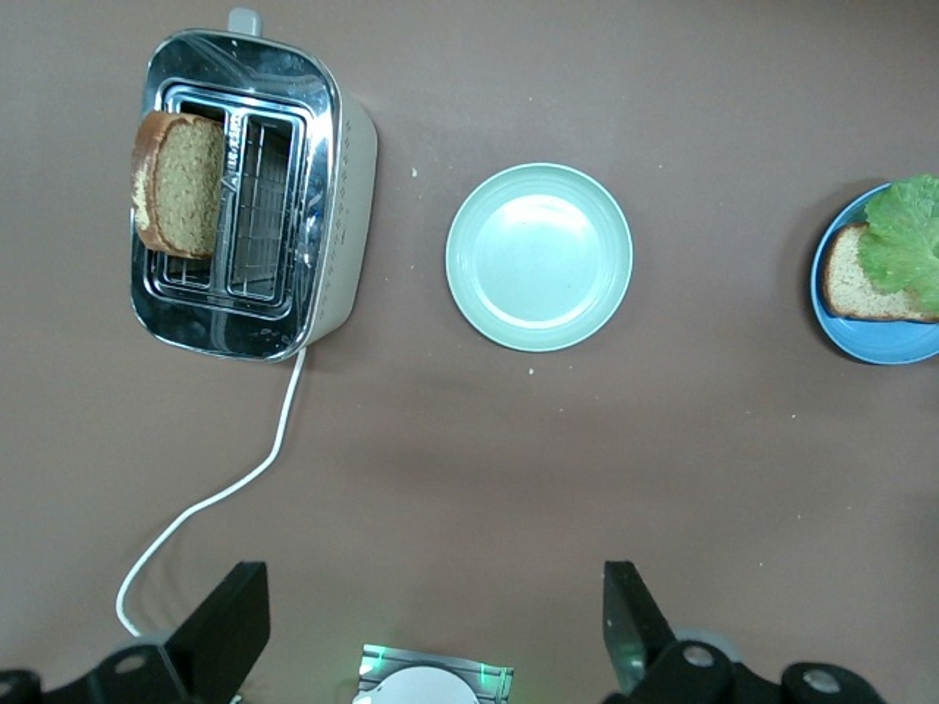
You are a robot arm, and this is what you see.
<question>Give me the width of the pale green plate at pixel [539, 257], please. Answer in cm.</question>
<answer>~19.9 centimetres.</answer>
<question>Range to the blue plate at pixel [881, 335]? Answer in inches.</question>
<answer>~24.7 inches.</answer>
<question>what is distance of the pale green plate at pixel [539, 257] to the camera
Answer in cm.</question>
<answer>~61.6 centimetres.</answer>
